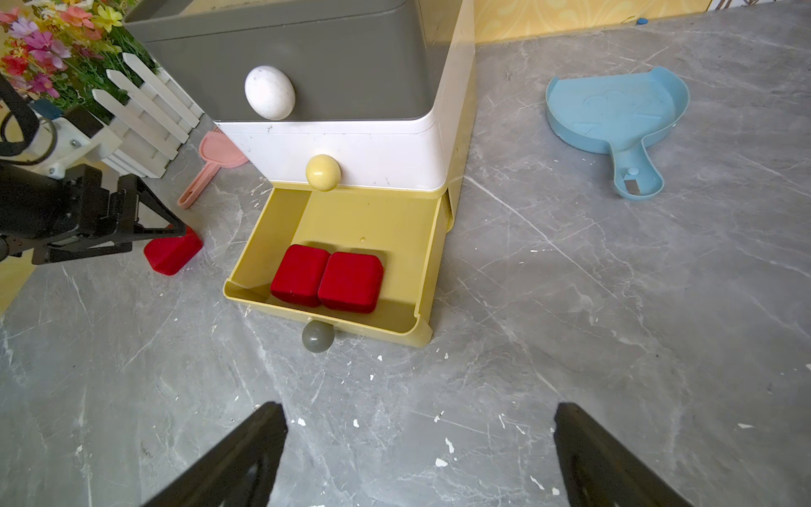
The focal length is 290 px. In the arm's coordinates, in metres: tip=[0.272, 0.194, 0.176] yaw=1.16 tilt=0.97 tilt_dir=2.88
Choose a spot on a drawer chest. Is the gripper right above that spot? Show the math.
Drawer chest: at (350, 145)
Spot straight below the gripper: (456, 417)
Error right in the image: about -0.060 m
Error up in the image: about 0.172 m
Image right, in the arm's axes = (cos(yaw), sin(yaw)) = (cos(1.16), sin(1.16)) = (0.399, 0.917)
Image up, in the arm's axes = (-sin(yaw), cos(yaw)) = (-0.917, 0.399)
Move = error right * image right + error up * image up = -0.060 * (0.399, 0.917) + 0.172 * (-0.917, 0.399) = (-0.182, 0.014) m
Goal = tip + move = (0.272, 0.194) + (-0.182, 0.014) = (0.090, 0.208) m
Distance to move = sqrt((-0.182)^2 + 0.014^2) = 0.183 m
Lined up (within 0.02 m)? 0.183 >= 0.02, so no
